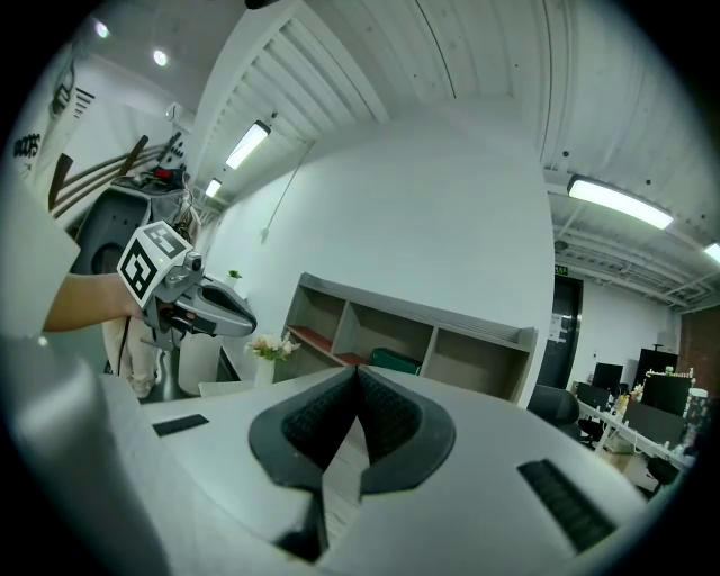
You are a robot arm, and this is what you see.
The distance between the camera and the point at column 219, row 366 comes out to 1.31 meters.
In camera coordinates, the point at column 357, row 218 has a depth of 0.92 meters.
The point at column 233, row 243 is at a depth of 2.19 meters.
Along the camera's viewing axis, the point at column 248, row 288 is 1.46 meters out.
The point at column 248, row 288 lies at a distance from the point at column 219, row 366 of about 0.85 meters.
